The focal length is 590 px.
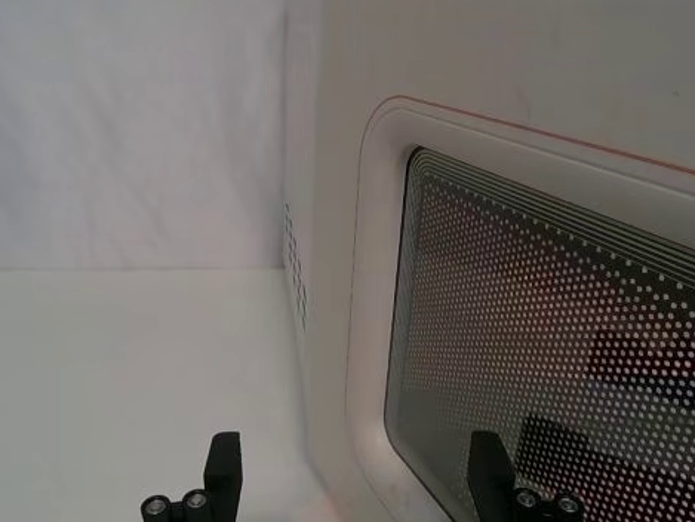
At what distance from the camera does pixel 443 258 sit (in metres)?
0.198

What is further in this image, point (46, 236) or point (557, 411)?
point (46, 236)

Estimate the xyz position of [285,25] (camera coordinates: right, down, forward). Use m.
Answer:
(-0.052, -0.197, 0.485)

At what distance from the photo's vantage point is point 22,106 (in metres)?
0.483

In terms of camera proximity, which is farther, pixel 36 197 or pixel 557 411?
pixel 36 197

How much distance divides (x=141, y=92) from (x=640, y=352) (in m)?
0.462

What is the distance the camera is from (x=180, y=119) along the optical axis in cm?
50.9

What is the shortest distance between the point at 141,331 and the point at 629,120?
0.407m

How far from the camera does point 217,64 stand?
493 mm

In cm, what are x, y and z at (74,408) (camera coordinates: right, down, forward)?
(-17.3, 9.3, 36.5)

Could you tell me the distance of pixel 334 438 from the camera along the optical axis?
0.287 metres

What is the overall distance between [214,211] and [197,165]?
0.046m

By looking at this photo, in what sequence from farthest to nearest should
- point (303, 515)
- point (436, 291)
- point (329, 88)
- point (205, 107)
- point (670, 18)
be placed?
point (205, 107)
point (303, 515)
point (329, 88)
point (436, 291)
point (670, 18)

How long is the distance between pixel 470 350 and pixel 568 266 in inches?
2.02

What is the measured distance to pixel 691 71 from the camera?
0.359ft

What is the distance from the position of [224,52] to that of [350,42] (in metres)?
0.305

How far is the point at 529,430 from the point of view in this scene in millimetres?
176

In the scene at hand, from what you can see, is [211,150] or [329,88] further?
[211,150]

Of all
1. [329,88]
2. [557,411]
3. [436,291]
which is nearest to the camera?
[557,411]

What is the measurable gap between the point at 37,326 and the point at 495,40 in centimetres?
42.6

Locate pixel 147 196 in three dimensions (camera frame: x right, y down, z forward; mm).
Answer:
(-185, -60, 535)

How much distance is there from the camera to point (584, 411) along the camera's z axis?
6.09 inches

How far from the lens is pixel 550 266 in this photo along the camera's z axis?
0.515 ft
